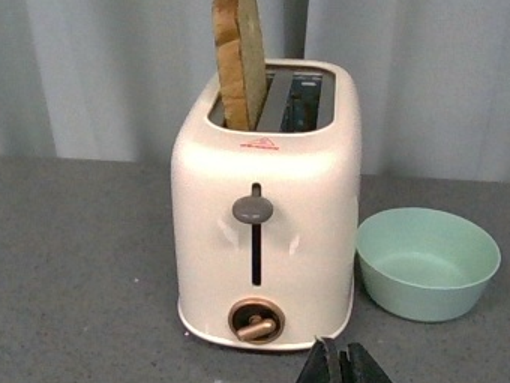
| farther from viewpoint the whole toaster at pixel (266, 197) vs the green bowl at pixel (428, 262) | The green bowl. |
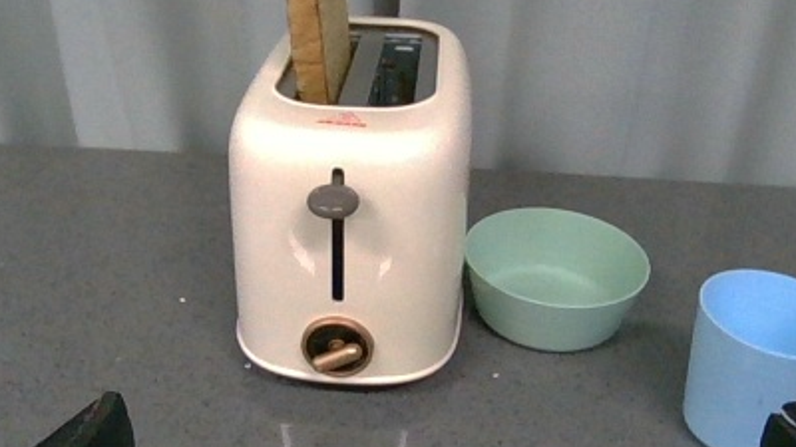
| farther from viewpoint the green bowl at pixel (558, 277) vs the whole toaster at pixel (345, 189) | The green bowl. |
